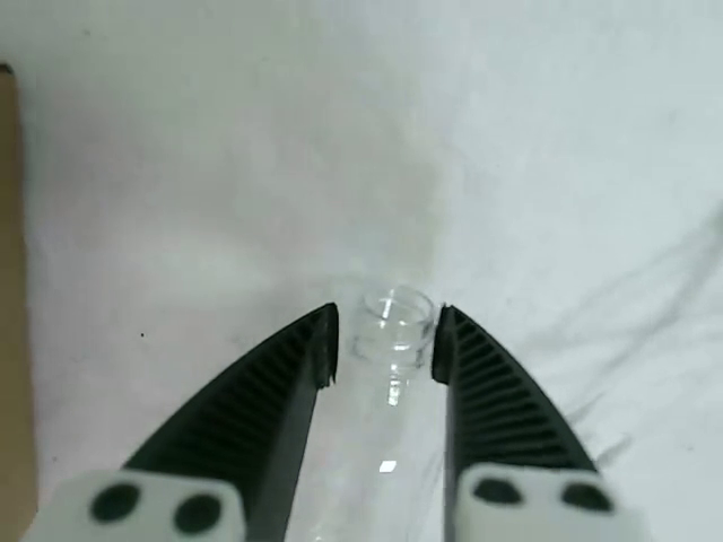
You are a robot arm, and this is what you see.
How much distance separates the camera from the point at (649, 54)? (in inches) Depth: 5in.
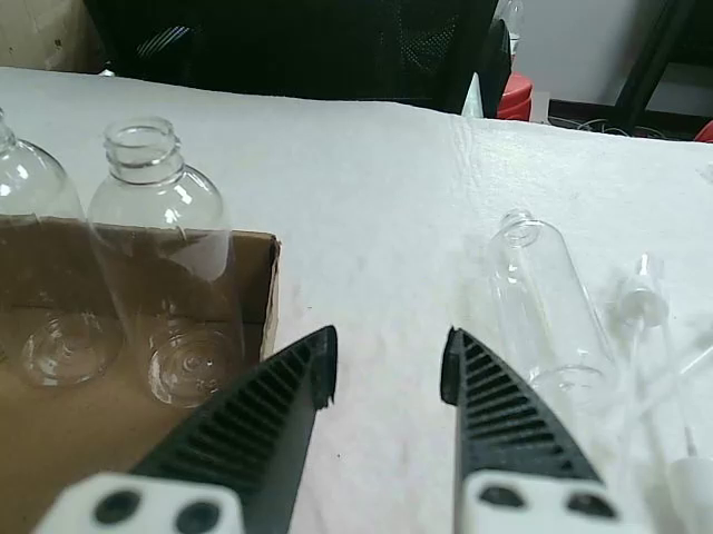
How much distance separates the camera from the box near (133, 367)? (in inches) Depth: 8in.
